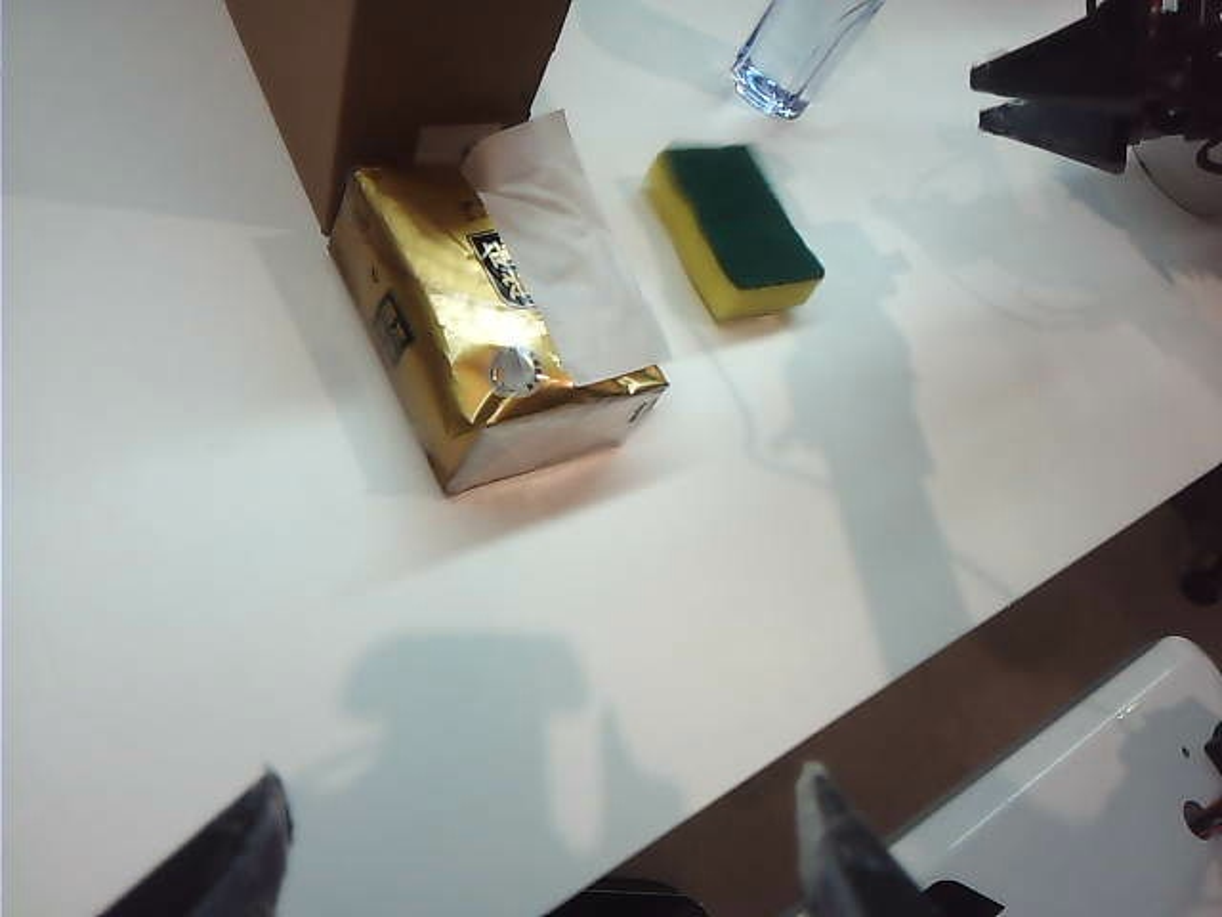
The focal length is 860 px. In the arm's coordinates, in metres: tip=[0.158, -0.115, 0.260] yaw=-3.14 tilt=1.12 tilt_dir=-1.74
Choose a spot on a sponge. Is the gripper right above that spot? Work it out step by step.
Sponge: pixel (745, 256)
Where the gripper would land: below the image
Offset right in the image ≈ 0.153 m
Offset up in the image ≈ 0.349 m
Image right, in the arm's axes = (cos(yaw), sin(yaw)) = (cos(-3.14), sin(-3.14)) = (-1.000, -0.002)
Image up, in the arm's axes = (-sin(yaw), cos(yaw)) = (0.002, -1.000)
Move = offset right × image right + offset up × image up = 0.153 × (-1.000, -0.002) + 0.349 × (0.002, -1.000) = (-0.152, -0.349) m
New position = tip + move = (0.158, -0.115) + (-0.152, -0.349) = (0.006, -0.464) m
Length of the move = √((-0.152)² + (-0.349)²) = 0.381 m
Lined up (within 0.02 m)? 0.381 ≥ 0.02, so no
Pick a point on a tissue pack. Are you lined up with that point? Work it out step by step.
Tissue pack: pixel (493, 405)
Where the gripper would land: below the image
Offset right in the image ≈ 0.017 m
Offset up in the image ≈ 0.186 m
Image right, in the arm's axes = (cos(yaw), sin(yaw)) = (cos(-3.14), sin(-3.14)) = (-1.000, -0.002)
Image up, in the arm's axes = (-sin(yaw), cos(yaw)) = (0.002, -1.000)
Move = offset right × image right + offset up × image up = 0.017 × (-1.000, -0.002) + 0.186 × (0.002, -1.000) = (-0.017, -0.186) m
New position = tip + move = (0.158, -0.115) + (-0.017, -0.186) = (0.141, -0.301) m
Length of the move = √((-0.017)² + (-0.186)²) = 0.187 m
Lined up (within 0.02 m)? 0.187 ≥ 0.02, so no
